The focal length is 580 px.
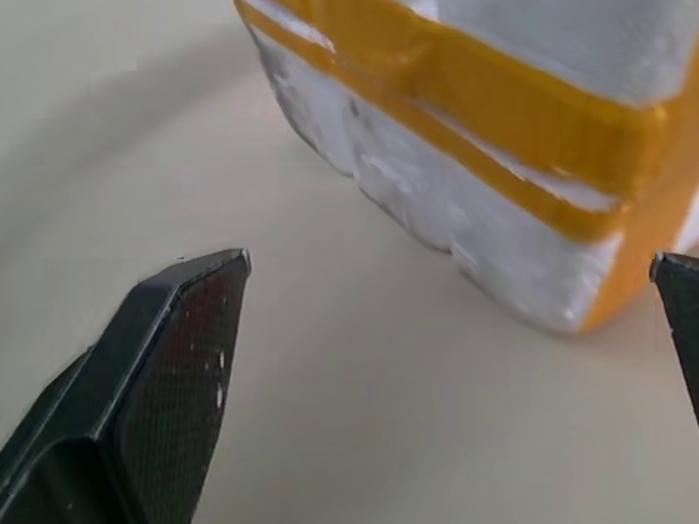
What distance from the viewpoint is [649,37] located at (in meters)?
0.128

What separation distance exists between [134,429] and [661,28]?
13.2cm

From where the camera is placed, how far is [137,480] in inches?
2.50

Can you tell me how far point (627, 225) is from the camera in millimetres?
197

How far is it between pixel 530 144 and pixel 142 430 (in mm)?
154

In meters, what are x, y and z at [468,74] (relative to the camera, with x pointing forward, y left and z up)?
(0.186, -0.039, 0.062)

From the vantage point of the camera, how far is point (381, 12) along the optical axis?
0.207 metres

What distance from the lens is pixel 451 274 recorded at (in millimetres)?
307

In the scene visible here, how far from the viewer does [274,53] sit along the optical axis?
1.034 ft

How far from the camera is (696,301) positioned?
0.287 feet

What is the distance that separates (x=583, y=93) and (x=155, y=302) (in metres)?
0.128

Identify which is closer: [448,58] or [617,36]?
[617,36]

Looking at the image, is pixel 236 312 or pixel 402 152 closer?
pixel 236 312

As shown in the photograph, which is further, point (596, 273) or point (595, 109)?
point (596, 273)

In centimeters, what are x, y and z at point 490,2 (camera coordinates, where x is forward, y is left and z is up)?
(16.1, -4.1, 7.4)

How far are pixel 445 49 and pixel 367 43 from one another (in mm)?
48

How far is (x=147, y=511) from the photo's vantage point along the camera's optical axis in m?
0.066

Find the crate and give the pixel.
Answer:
(448, 205)
